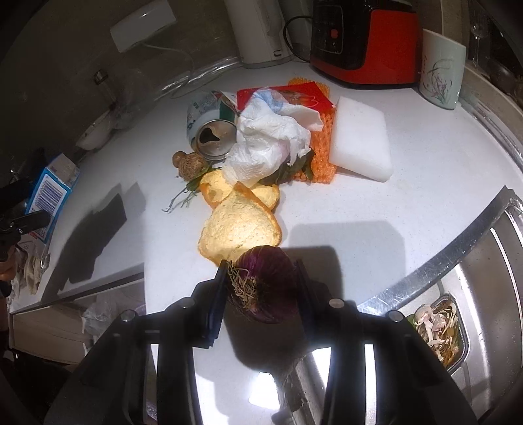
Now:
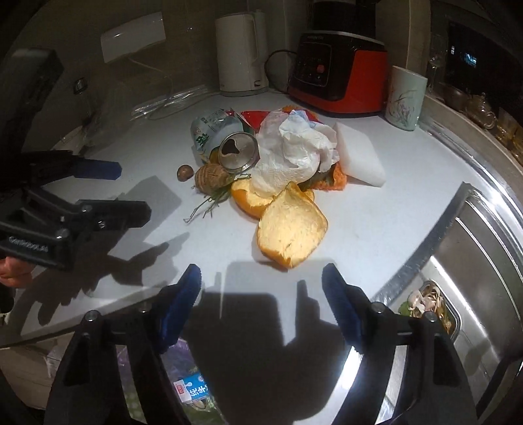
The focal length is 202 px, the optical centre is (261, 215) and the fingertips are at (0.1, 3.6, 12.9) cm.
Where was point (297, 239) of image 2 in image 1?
[250, 242]
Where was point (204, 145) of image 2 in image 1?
[189, 133]
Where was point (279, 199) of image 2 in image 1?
[230, 198]
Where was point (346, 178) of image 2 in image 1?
[335, 170]
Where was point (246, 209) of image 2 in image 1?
[210, 203]
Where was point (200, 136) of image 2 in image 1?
[191, 122]
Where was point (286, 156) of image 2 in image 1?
[249, 147]
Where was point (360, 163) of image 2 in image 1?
[355, 152]
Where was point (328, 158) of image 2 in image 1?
[291, 150]
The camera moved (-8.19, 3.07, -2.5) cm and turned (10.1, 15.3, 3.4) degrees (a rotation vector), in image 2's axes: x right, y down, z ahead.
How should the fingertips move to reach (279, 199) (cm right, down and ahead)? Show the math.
Match in image 1: (230, 198)
Lens distortion: small
With the camera's turn undone = (230, 198) rotated by (-10.1, -15.3, -3.4) degrees = (171, 238)
Parallax in x = 171 - 279 = -108 px
Pixels from centre = 171 - 261 = -90 px
Depth = (focal length * move right - pixels from centre * move ahead) / parallax = (202 * (-8.19) - (-90) * (-2.5)) / (-108) = (-1654.38 - 225) / (-108) = -1879.38 / (-108) = 17.4 cm
Right of the camera = (x - centre x) * depth / focal length = (279 - 261) * 17.4 / 202 = 1.6 cm
Down from the camera = (y - centre y) * depth / focal length = (199 - 215) * 17.4 / 202 = -1.4 cm
Offset = (right, down, depth) - fingertips = (1.6, -1.4, 17.4) - (0.1, 3.6, 12.9) = (1.5, -5.0, 4.5) cm
If I closed now, would that point be between the fingertips? no
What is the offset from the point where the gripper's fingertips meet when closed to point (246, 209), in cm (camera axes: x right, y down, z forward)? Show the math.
Match in image 1: (210, 203)
Lens distortion: small
With the camera's turn undone = (210, 203) rotated by (-10.1, -15.3, -3.4) degrees = (147, 245)
Parallax in x = 147 - 246 = -99 px
Pixels from centre = 147 - 261 = -114 px
Depth = (focal length * move right - pixels from centre * move ahead) / parallax = (202 * (-8.19) - (-114) * (-2.5)) / (-99) = (-1654.38 - 285) / (-99) = -1939.38 / (-99) = 19.6 cm
Right of the camera = (x - centre x) * depth / focal length = (246 - 261) * 19.6 / 202 = -1.5 cm
Down from the camera = (y - centre y) * depth / focal length = (209 - 215) * 19.6 / 202 = -0.6 cm
Offset = (right, down, depth) - fingertips = (-1.5, -0.6, 19.6) - (0.1, 3.6, 12.9) = (-1.6, -4.2, 6.7) cm
If I closed now, would that point be between the fingertips? no
